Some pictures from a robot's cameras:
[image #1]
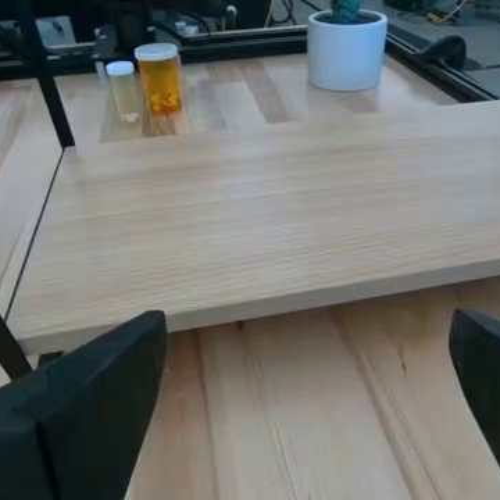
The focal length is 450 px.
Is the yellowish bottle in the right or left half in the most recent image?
left
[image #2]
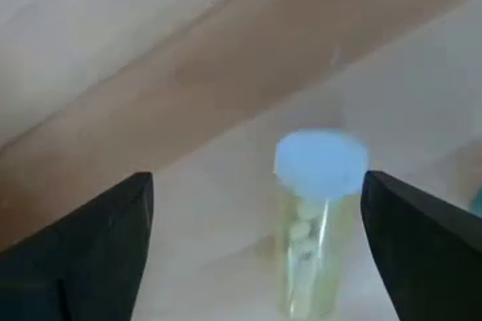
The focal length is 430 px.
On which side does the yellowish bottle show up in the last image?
right
